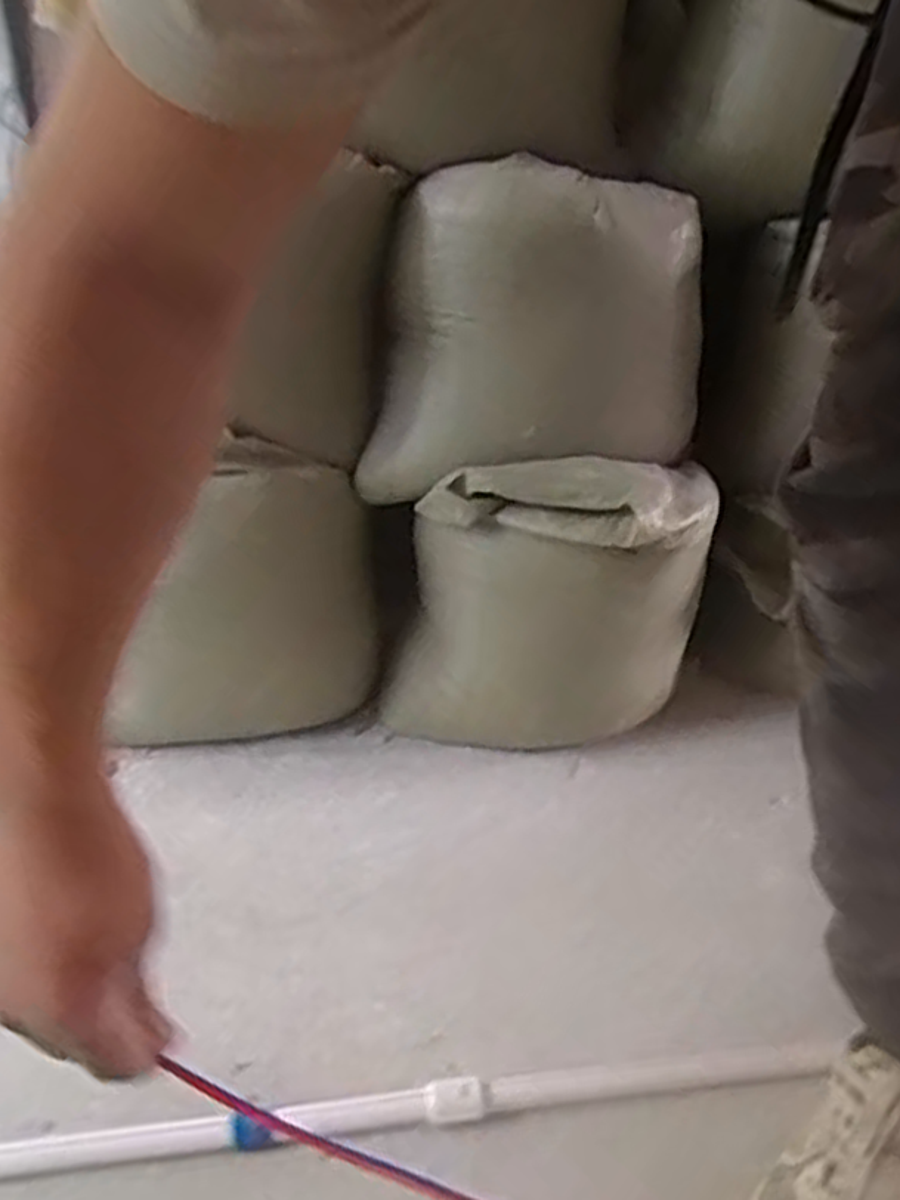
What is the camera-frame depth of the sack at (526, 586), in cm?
101.1
